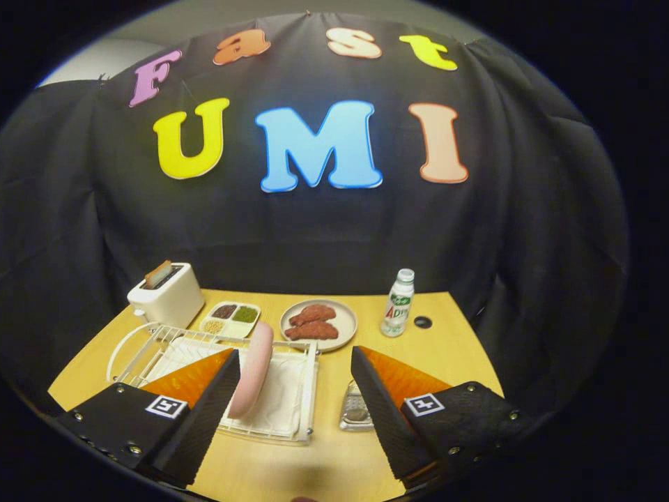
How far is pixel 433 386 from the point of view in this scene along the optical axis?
86mm

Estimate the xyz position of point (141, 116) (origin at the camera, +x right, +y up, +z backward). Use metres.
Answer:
(-0.694, 0.618, -0.468)

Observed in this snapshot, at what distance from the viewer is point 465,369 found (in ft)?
1.290

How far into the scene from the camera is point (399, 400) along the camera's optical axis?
0.254 ft

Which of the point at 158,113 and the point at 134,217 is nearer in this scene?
the point at 158,113

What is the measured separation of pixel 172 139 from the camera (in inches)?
21.06

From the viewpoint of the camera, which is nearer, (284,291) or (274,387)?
(274,387)

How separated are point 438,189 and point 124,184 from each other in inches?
44.41

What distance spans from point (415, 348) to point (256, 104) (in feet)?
2.903

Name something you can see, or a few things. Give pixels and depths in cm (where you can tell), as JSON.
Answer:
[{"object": "wooden table", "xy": [459, 348], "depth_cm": 46.3}, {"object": "white toaster", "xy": [166, 296], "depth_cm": 44.9}, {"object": "white bottle", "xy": [398, 302], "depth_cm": 48.0}, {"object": "pink plate", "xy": [252, 368]}, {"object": "white wire dish rack", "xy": [292, 391]}, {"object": "small clear basket", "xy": [355, 412]}]

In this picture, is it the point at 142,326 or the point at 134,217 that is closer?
the point at 142,326

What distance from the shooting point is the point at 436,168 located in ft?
1.964

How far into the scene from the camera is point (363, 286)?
742 millimetres

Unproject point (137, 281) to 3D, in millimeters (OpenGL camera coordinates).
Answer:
(-878, -150, -738)

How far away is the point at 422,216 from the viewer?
0.655 metres

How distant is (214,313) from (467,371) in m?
0.701

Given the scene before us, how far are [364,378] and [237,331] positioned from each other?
1.637 feet

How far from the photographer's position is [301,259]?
0.709m
